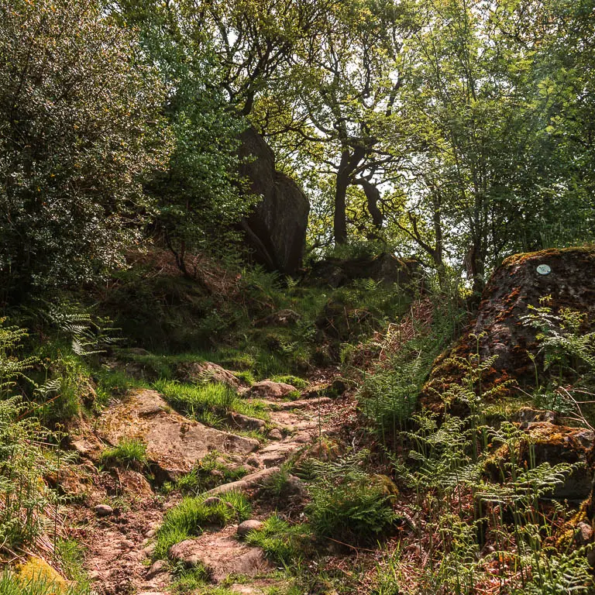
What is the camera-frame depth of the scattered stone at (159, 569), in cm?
435.9
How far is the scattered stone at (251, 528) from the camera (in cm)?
473.8
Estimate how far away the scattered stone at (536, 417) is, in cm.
402.9
